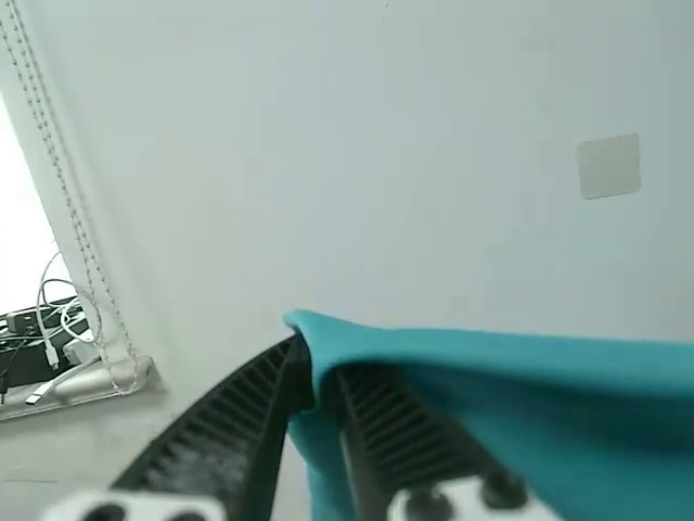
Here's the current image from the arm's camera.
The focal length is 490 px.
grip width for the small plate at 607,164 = 6.2cm
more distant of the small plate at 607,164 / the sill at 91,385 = The sill
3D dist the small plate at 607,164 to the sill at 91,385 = 65.4cm
